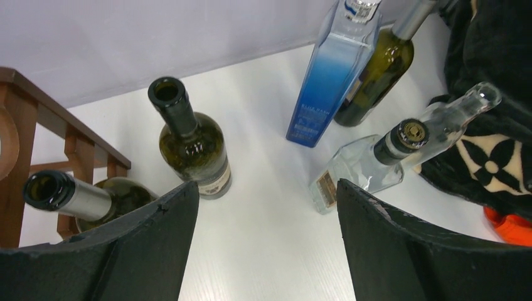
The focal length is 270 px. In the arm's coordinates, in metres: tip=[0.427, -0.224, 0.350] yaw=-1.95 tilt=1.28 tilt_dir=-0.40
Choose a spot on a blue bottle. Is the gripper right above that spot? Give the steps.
Blue bottle: pixel (344, 47)
Where the gripper would land: (255, 239)
Gap right in the picture ≈ 0.085 m
Gap up in the picture ≈ 0.166 m
Picture right, in the arm's axes = (cos(yaw), sin(yaw)) = (cos(-1.95), sin(-1.95)) = (-0.370, -0.929)
Picture up, in the arm's axes = (-sin(yaw), cos(yaw)) = (0.929, -0.370)
Move = gap right × picture right + gap up × picture up = 0.085 × (-0.370, -0.929) + 0.166 × (0.929, -0.370) = (0.123, -0.140) m
Target = tip + move = (0.427, -0.224) + (0.123, -0.140) = (0.550, -0.364) m
Length of the move = √(0.123² + (-0.140)²) = 0.186 m
Lined up (within 0.02 m)? 0.186 ≥ 0.02, so no
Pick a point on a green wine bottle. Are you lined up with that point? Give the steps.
Green wine bottle: pixel (98, 203)
Where the gripper would land: (255, 239)
Gap right in the picture ≈ -0.138 m
Gap up in the picture ≈ 0.009 m
Picture right, in the arm's axes = (cos(yaw), sin(yaw)) = (cos(-1.95), sin(-1.95)) = (-0.370, -0.929)
Picture up, in the arm's axes = (-sin(yaw), cos(yaw)) = (0.929, -0.370)
Move = gap right × picture right + gap up × picture up = -0.138 × (-0.370, -0.929) + 0.009 × (0.929, -0.370) = (0.059, 0.125) m
Target = tip + move = (0.427, -0.224) + (0.059, 0.125) = (0.486, -0.099) m
Length of the move = √(0.059² + 0.125²) = 0.138 m
Lined up (within 0.02 m)? 0.138 ≥ 0.02, so no
